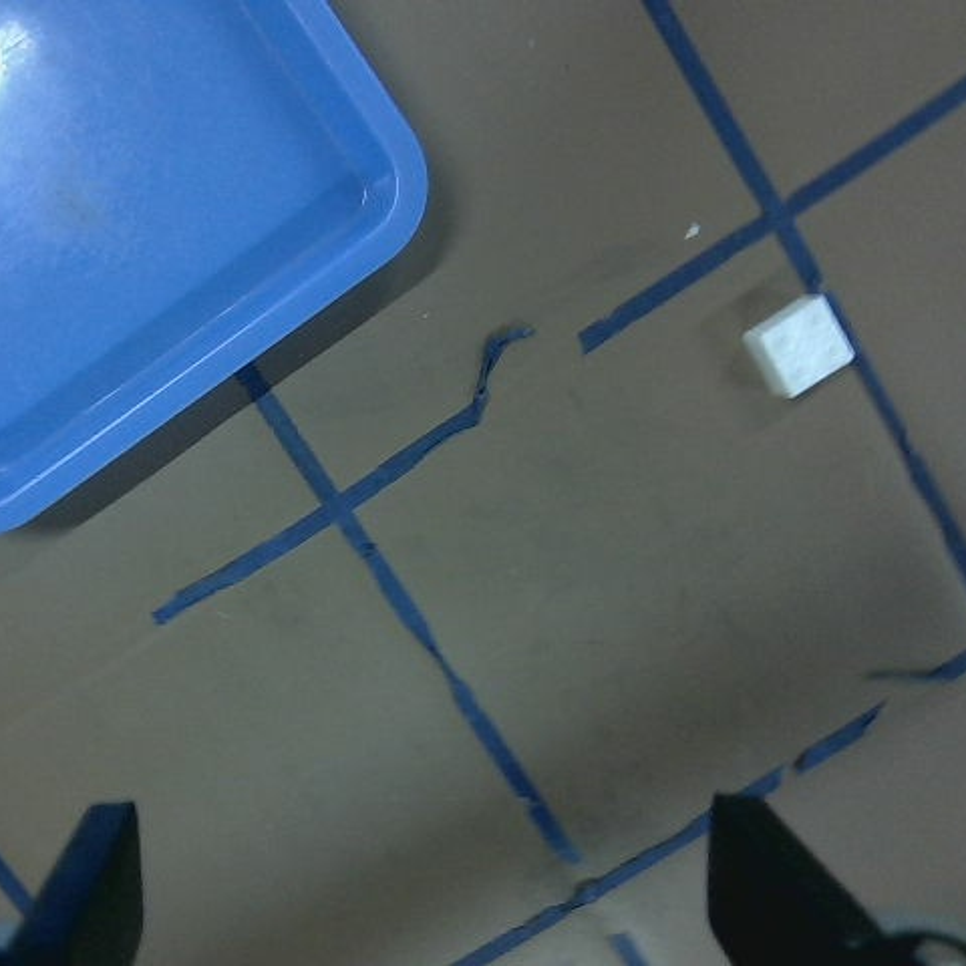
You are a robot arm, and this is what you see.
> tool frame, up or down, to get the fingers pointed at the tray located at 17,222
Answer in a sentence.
In gripper coordinates, pointing straight at the tray located at 17,222 requires the gripper to move up.
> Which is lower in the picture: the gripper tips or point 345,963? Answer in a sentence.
Point 345,963 is lower in the picture.
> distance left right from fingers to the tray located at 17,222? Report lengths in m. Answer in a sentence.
Laterally, the tray located at 17,222 lies away from the gripper tips by 0.162 m to the left.
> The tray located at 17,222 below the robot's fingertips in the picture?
No.
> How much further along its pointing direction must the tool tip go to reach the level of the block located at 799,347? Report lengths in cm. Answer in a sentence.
Moving straight along its axis, the tool tip reaches the level of the block located at 799,347 after 26.7 cm.
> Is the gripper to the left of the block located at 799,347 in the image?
yes
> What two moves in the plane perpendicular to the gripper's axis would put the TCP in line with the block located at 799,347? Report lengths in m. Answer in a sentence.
The in-plane displacement from the gripper axis to the block located at 799,347 amounts to 0.187 m to the right and 0.089 m up.
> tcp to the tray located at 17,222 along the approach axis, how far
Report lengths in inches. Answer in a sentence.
Depth-wise, along the approach, the tray located at 17,222 lies in front of the fingers by 10.8 in.
